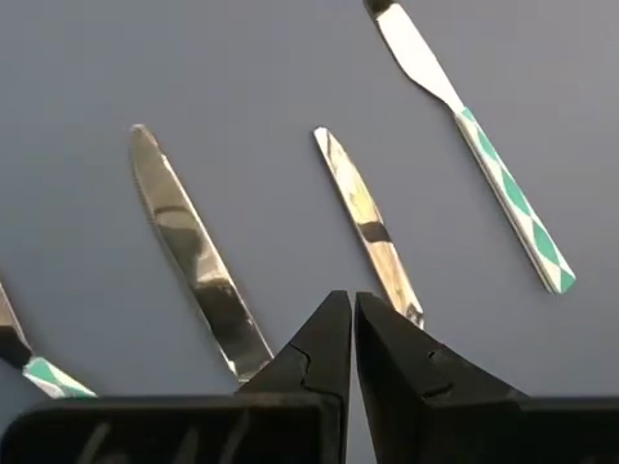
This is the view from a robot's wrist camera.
What's the camera depth reading for the point at column 103, row 373?
Somewhere near 13.8cm.
How far is the point at column 357, row 84 from where the picture was taken?
It's about 18.5cm away.
how far behind the point at column 335, row 337, depth-wise, is the point at column 378, row 106?
Looks like 11.2cm.
